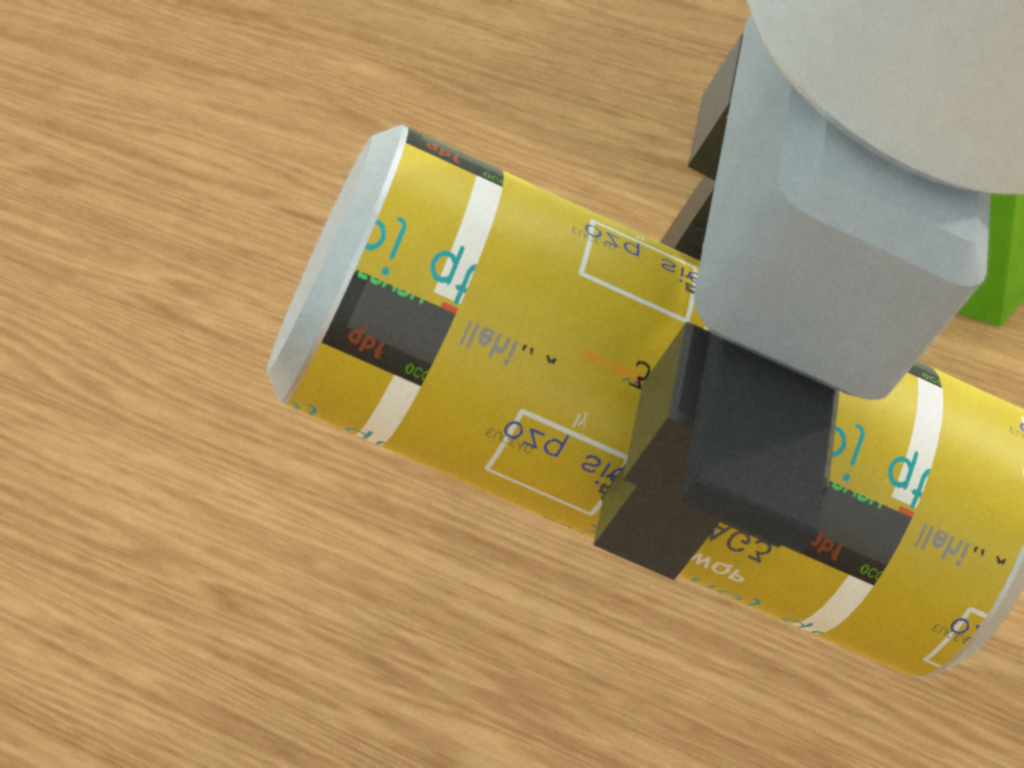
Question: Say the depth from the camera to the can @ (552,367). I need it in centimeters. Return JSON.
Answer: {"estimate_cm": 37.2}

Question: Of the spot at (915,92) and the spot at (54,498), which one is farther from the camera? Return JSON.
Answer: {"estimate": "spot at (54,498)"}

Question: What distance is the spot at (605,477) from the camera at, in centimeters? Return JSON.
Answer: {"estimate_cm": 37.9}

